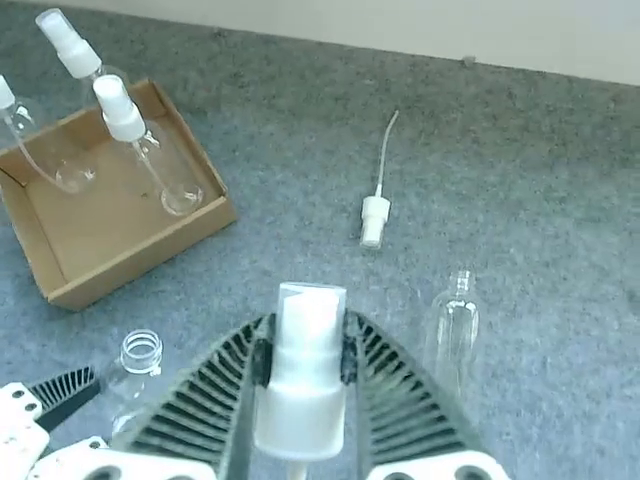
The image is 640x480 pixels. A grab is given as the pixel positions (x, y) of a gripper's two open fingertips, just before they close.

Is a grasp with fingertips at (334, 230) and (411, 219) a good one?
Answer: Yes

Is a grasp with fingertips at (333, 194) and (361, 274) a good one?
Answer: No

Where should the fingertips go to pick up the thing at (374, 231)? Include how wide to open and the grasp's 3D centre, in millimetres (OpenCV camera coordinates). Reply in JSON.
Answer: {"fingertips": [[348, 224], [399, 227]], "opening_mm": 42, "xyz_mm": [36, -12, 379]}

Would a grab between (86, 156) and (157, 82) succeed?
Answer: Yes

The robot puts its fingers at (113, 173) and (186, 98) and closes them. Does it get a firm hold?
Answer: No

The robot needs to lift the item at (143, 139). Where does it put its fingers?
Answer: [[111, 165], [141, 79]]

